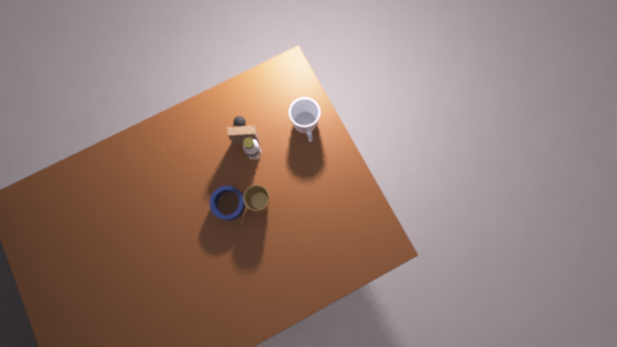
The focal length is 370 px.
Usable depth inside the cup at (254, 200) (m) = 0.070
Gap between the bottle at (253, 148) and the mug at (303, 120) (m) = 0.121
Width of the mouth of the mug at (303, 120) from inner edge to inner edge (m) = 0.085
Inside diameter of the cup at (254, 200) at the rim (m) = 0.071
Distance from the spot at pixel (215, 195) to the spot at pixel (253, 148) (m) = 0.179
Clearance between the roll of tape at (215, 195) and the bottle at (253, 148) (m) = 0.106
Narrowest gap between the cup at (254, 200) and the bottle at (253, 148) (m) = 0.096
